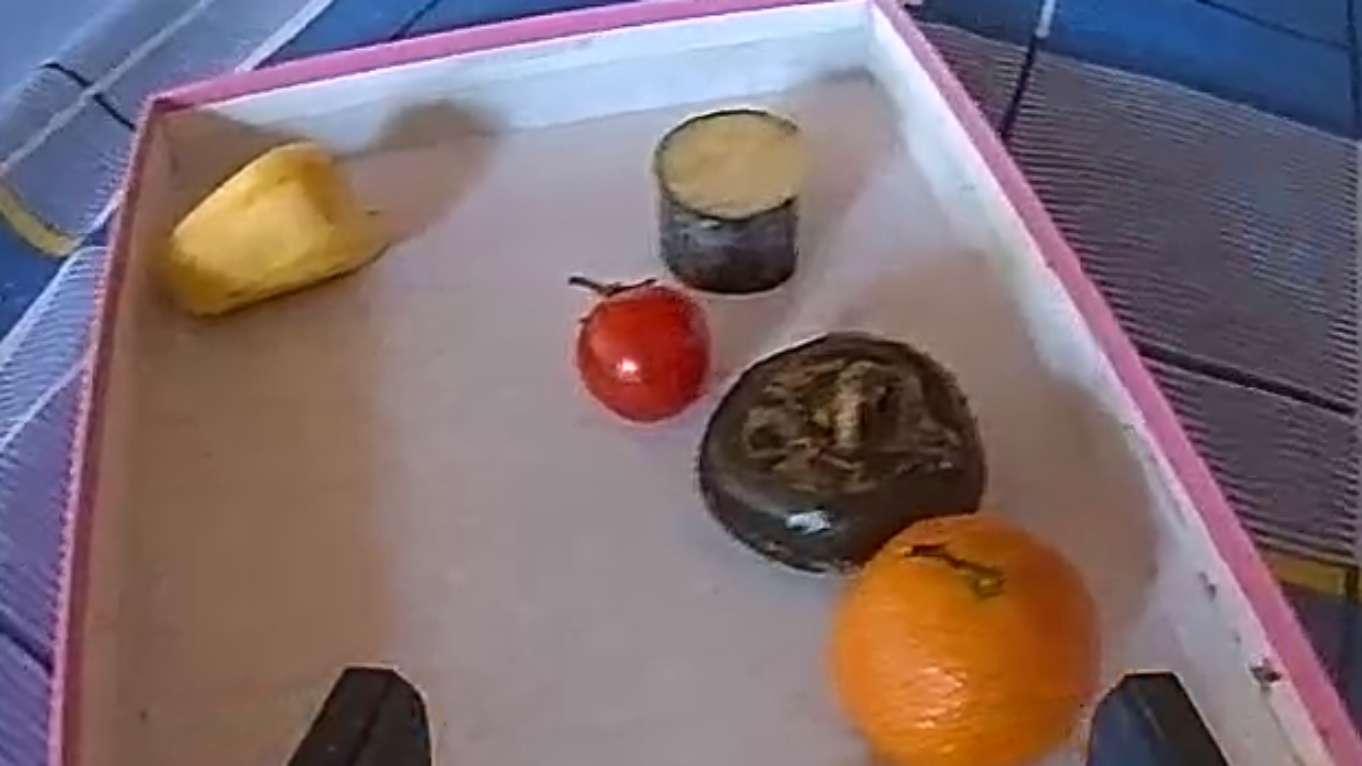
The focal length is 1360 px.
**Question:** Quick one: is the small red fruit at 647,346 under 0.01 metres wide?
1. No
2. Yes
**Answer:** 1

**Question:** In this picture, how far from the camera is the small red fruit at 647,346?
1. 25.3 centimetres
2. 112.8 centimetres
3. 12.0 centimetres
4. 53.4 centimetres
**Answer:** 1

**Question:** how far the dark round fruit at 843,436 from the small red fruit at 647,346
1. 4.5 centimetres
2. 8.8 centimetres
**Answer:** 1

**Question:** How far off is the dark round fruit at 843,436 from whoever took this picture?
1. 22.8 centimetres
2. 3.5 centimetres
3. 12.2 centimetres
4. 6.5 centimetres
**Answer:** 1

